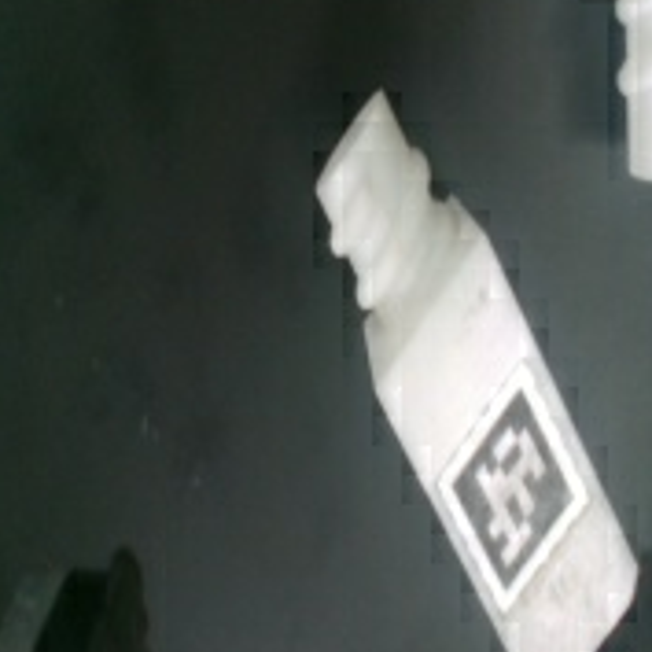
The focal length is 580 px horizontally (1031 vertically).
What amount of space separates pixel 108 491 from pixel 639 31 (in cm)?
14.5

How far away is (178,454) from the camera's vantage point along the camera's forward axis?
6.17 inches

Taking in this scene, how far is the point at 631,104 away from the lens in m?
0.132

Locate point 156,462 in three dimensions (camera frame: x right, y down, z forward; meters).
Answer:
(-0.045, 0.020, 0.157)

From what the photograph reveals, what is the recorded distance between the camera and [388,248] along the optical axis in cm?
12.8

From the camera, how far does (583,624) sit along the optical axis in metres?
0.132

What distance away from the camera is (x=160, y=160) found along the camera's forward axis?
14.5cm

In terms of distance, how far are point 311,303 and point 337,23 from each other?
0.132ft

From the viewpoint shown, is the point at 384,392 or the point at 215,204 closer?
the point at 384,392

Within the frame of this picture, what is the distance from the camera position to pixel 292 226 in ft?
0.487

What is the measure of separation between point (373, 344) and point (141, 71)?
67mm

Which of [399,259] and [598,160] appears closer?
[399,259]

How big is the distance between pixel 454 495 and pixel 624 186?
0.068 m

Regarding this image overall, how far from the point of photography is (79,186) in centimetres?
14.5

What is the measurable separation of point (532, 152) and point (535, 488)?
50 millimetres

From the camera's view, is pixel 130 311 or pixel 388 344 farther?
pixel 130 311

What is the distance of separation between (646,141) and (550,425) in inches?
1.71

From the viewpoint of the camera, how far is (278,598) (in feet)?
0.540

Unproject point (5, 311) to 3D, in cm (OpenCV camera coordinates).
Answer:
(-8.0, -0.2, 14.9)

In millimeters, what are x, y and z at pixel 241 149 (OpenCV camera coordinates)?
(-21, -25, 145)

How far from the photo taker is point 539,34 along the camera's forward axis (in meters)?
0.143
